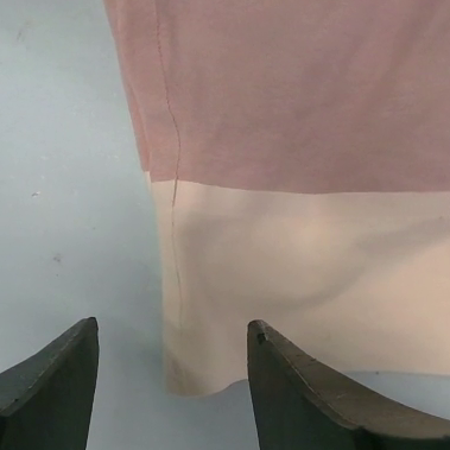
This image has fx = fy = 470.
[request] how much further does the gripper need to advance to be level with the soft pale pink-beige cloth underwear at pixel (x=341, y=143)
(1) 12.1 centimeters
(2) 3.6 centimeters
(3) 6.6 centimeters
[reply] 3
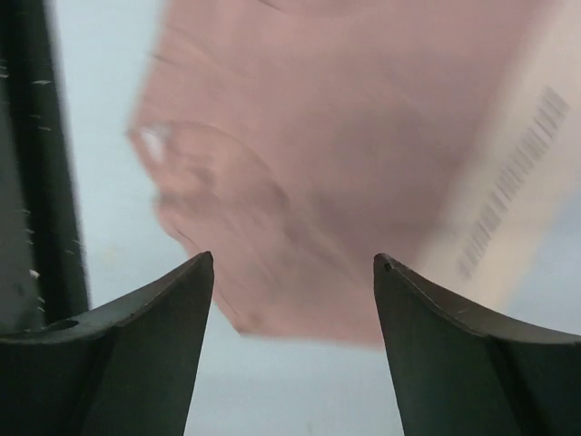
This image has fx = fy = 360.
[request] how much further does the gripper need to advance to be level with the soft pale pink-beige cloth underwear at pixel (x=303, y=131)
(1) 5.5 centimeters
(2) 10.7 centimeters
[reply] 2
